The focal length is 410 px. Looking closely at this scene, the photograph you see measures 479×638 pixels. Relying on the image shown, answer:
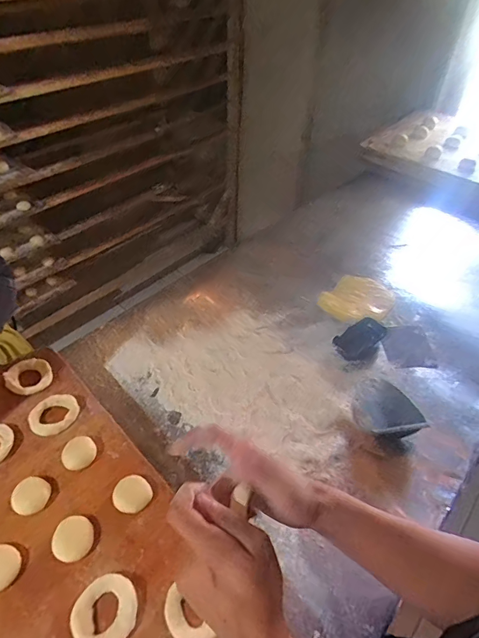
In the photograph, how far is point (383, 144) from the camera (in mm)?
1293

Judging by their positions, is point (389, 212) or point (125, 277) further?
point (125, 277)

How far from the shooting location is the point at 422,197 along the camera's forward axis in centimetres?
128.8

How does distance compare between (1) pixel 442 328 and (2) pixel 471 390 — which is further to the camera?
(1) pixel 442 328

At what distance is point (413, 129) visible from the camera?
140.7cm

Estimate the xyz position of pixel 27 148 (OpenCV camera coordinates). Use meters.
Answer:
(-0.831, -0.669, 1.590)

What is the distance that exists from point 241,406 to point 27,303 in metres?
1.396

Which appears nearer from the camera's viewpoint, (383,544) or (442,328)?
(383,544)

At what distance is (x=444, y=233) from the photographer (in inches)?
41.74

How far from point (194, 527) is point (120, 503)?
0.687 ft

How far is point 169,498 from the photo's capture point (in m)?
0.506

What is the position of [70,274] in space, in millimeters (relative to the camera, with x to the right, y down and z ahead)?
(-768, -202, 1849)

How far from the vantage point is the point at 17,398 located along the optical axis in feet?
1.942

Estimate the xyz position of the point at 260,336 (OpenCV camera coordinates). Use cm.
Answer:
(4.0, 3.3, 77.5)

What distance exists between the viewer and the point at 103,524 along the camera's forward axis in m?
0.485

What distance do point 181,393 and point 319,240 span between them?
0.502 metres

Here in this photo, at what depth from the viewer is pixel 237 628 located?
0.319 meters

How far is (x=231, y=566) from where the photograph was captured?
0.321m

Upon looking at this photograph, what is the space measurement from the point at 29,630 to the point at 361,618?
0.360m

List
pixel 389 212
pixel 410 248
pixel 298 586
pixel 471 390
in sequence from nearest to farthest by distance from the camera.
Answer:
pixel 298 586 → pixel 471 390 → pixel 410 248 → pixel 389 212

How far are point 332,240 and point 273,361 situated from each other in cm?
37.9

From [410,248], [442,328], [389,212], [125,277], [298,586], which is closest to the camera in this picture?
[298,586]

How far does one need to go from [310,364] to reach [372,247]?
0.415 meters
